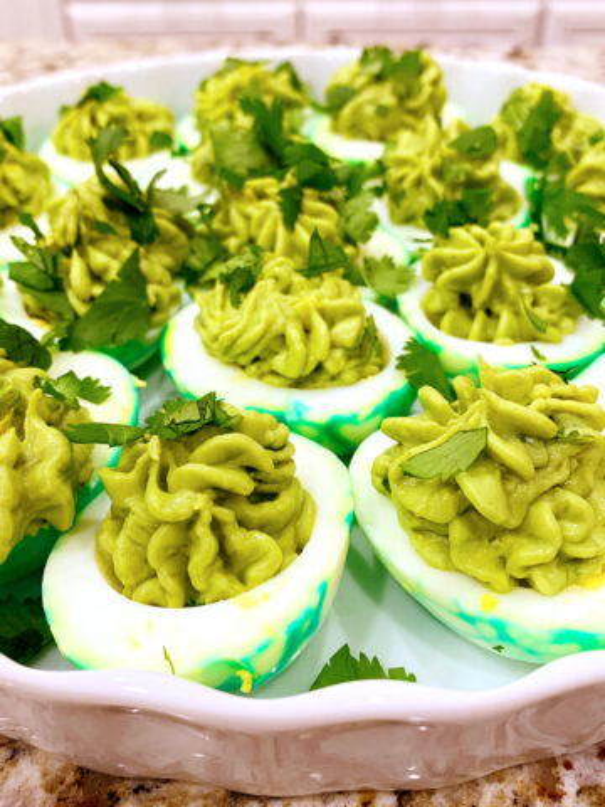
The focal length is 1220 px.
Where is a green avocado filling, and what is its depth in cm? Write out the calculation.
Pixel: (204, 513)
Edges: (101, 567), (294, 464)
Span in the image = sqrt((294 - 101)^2 + (567 - 464)^2) = 219 px
Real span ≈ 3.6 cm
Depth = focal length * real span / span in the image = 1220 * 3.6 / 219 = 20.1 cm
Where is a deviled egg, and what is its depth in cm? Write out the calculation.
Pixel: (204, 550)
Edges: (59, 648), (335, 459)
Span in the image = sqrt((335 - 59)^2 + (648 - 459)^2) = 335 px
Real span ≈ 5.4 cm
Depth = focal length * real span / span in the image = 1220 * 5.4 / 335 = 19.7 cm
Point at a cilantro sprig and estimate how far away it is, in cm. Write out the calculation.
Pixel: (157, 422)
Edges: (69, 437), (226, 411)
Span in the image = sqrt((226 - 69)^2 + (437 - 411)^2) = 159 px
Real span ≈ 2.6 cm
Depth = focal length * real span / span in the image = 1220 * 2.6 / 159 = 19.9 cm
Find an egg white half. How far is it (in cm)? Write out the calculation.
Pixel: (214, 627)
Edges: (56, 641), (345, 557)
Span in the image = sqrt((345 - 56)^2 + (641 - 557)^2) = 301 px
Real span ≈ 4.8 cm
Depth = focal length * real span / span in the image = 1220 * 4.8 / 301 = 19.5 cm
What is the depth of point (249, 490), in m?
0.20
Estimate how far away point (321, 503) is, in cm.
21.1
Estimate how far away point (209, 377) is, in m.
0.24
